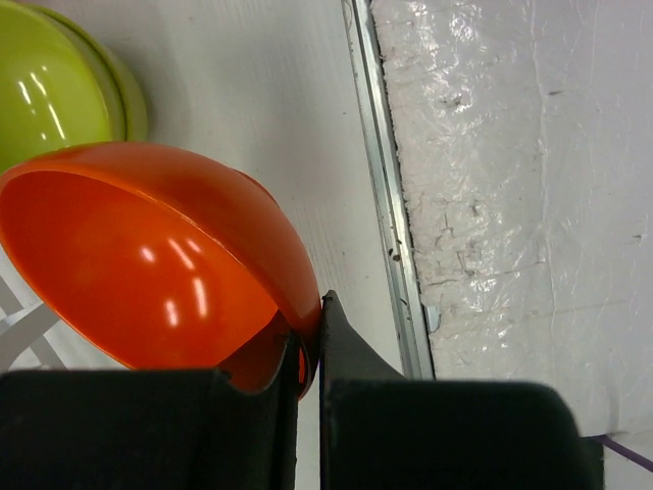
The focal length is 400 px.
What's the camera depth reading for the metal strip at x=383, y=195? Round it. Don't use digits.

Twenty-seven centimetres.

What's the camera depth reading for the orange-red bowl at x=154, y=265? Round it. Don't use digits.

Seventeen centimetres.

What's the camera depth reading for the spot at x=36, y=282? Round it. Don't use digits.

Fifteen centimetres.

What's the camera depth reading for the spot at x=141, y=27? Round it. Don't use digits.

Twenty-five centimetres.

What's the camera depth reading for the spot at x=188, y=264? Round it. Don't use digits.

Seventeen centimetres.

